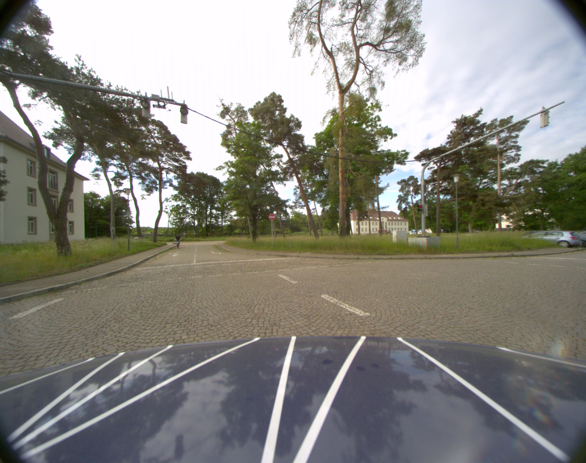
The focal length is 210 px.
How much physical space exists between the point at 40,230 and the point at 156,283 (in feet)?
108

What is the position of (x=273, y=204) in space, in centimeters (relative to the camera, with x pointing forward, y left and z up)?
(2387, 237, 335)

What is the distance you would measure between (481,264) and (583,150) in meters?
90.0

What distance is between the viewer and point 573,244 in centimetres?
1719

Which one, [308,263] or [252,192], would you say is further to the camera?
[252,192]

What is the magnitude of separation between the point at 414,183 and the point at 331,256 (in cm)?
7210

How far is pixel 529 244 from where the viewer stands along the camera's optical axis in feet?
52.9

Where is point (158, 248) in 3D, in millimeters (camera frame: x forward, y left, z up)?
(25144, 16540, -1832)

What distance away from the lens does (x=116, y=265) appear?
11.9 m

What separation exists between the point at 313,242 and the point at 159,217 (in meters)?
28.6

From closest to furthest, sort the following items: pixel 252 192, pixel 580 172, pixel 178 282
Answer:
pixel 178 282 < pixel 252 192 < pixel 580 172

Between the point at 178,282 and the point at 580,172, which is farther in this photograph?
the point at 580,172

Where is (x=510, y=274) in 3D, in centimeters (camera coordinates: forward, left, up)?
(800, -841, -156)

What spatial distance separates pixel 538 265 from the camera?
9.77 meters

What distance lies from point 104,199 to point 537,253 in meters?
97.5

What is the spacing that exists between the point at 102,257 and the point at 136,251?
536 cm

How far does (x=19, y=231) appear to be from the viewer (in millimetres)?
23101

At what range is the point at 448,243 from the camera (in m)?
15.3

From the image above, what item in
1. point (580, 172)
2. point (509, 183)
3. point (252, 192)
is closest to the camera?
point (252, 192)

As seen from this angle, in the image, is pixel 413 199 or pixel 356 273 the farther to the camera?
pixel 413 199

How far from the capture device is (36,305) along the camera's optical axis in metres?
5.57

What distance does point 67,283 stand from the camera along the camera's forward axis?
760cm

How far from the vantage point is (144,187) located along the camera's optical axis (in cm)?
3487
